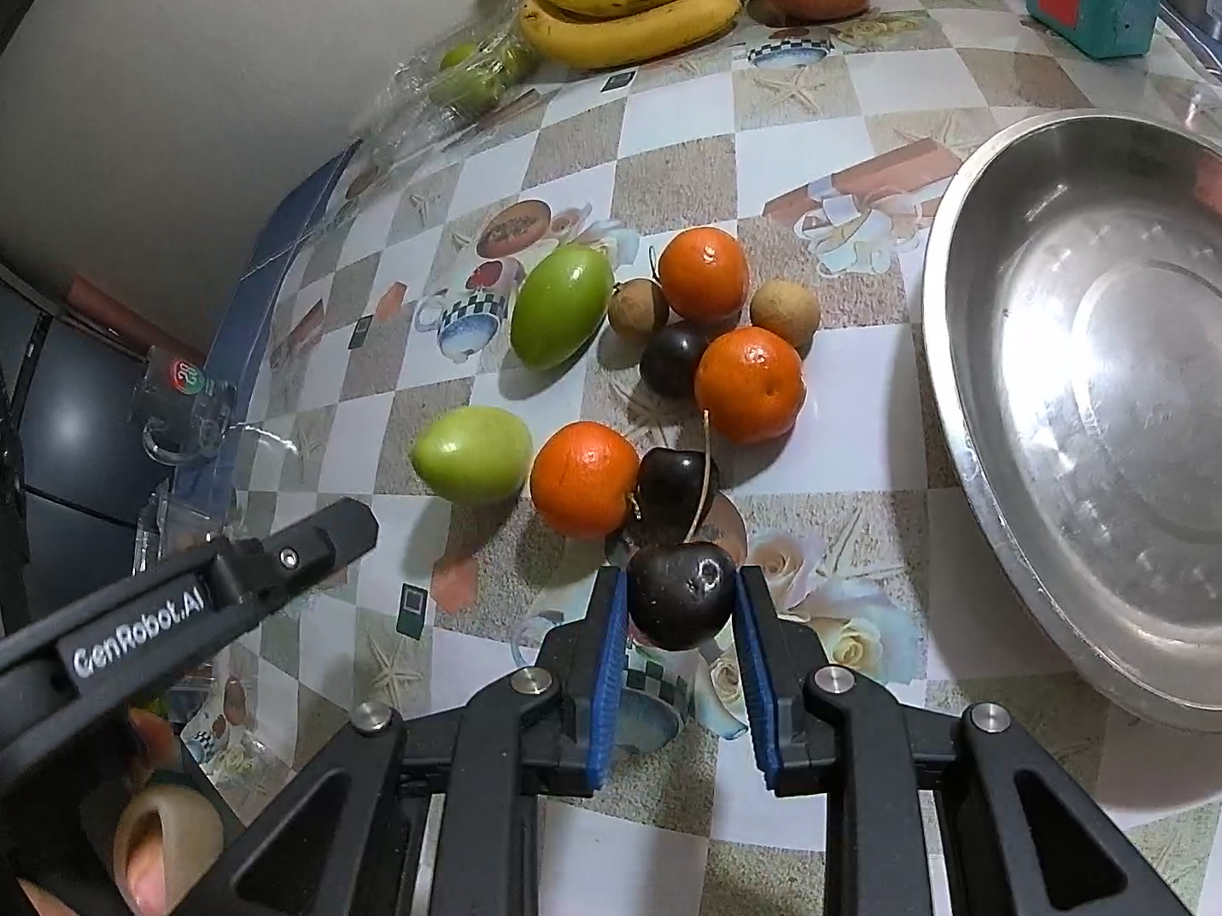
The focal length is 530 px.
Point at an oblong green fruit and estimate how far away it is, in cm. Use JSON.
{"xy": [559, 306], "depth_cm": 19.8}
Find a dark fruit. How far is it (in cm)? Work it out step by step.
Location: (683, 586)
Edge pixels: (679, 544), (686, 648)
Size in pixels = sqrt((686 - 679)^2 + (648 - 544)^2) = 104 px
Real size ≈ 2.4 cm
Distance from the camera = focal length * real size / size in pixels = 530 * 2.4 / 104 = 12.2 cm
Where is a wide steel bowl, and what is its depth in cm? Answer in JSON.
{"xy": [1062, 324], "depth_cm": 14.8}
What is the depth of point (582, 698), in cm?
7.3
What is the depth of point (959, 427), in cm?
12.6
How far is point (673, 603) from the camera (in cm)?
11.3
